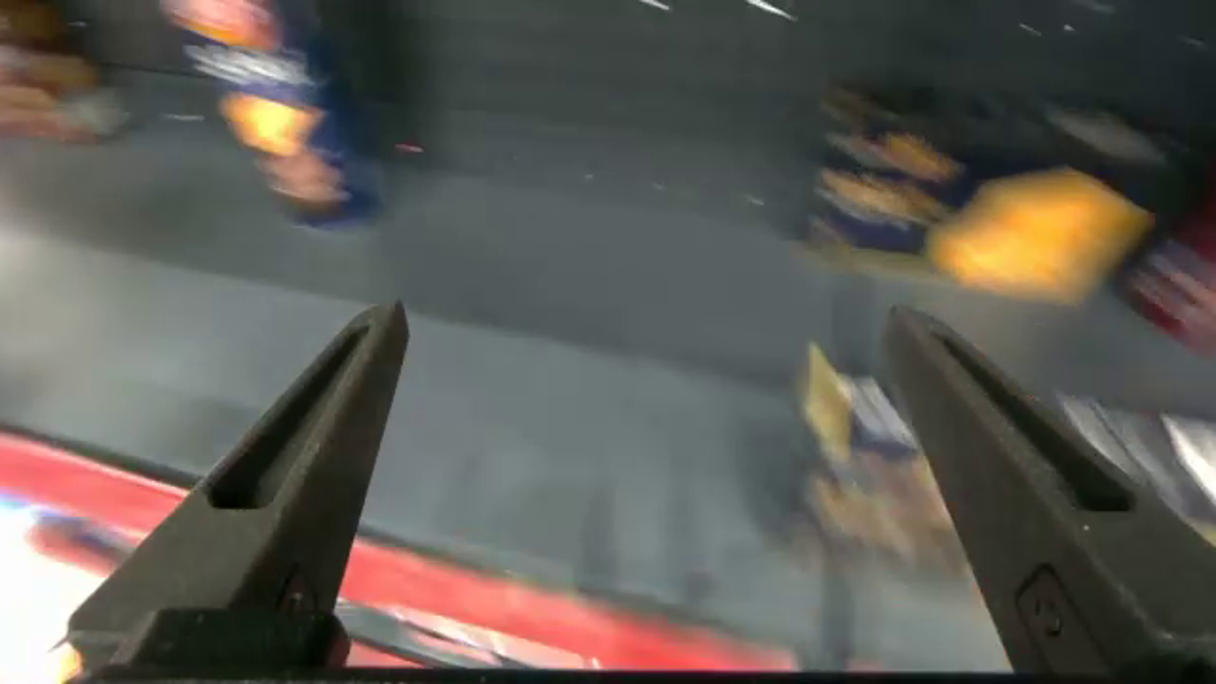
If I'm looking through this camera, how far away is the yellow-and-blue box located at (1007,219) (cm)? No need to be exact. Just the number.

37

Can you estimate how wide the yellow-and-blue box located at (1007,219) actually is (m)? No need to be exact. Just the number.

0.11

